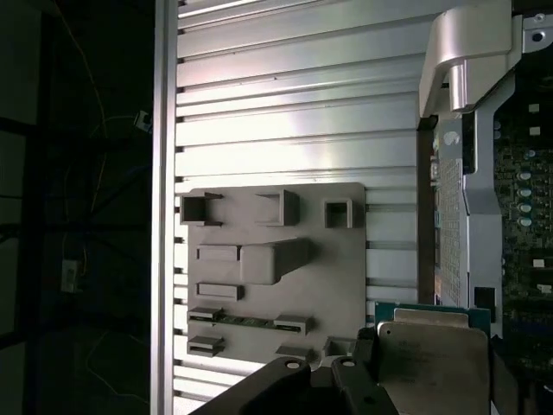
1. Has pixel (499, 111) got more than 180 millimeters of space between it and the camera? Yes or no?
yes
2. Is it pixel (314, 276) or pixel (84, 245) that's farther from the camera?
Pixel (84, 245) is further away.
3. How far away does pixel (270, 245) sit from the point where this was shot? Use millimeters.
Roughly 207 millimeters from the viewpoint.
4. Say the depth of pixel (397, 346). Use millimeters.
Around 148 millimeters.
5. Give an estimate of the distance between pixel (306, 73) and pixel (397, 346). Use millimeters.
Roughly 267 millimeters.
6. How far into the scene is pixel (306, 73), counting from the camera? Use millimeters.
That's 330 millimeters.
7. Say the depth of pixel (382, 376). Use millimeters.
Looks like 144 millimeters.
